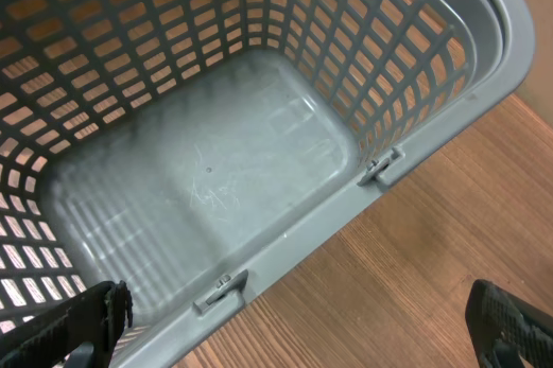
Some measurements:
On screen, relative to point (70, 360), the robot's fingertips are higher.
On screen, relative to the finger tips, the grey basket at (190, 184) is higher.
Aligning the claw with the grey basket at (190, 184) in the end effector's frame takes 13 cm to the left and 12 cm down.
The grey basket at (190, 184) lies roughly 35 cm from the fingertips.
